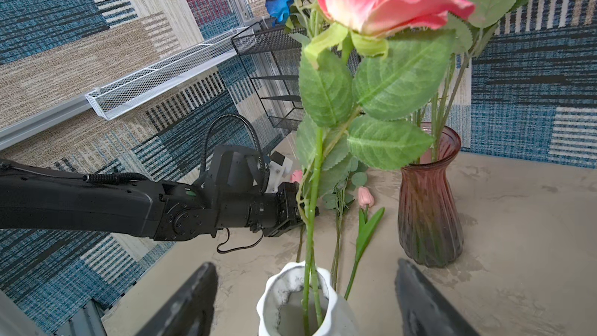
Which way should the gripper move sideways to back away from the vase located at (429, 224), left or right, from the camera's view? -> Left
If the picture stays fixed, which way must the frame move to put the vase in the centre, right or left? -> Right
